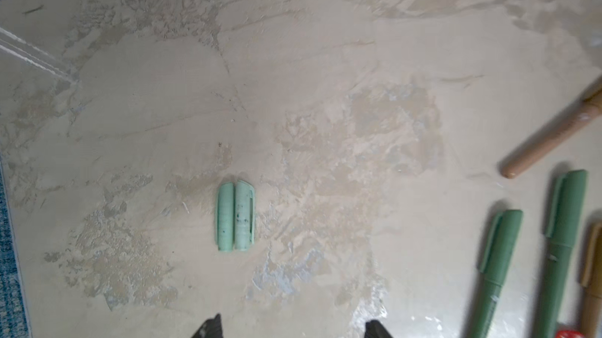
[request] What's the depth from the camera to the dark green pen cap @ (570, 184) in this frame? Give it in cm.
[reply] Estimated at 19.6cm.
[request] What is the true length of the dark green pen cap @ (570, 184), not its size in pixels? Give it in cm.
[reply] It measures roughly 5.5cm.
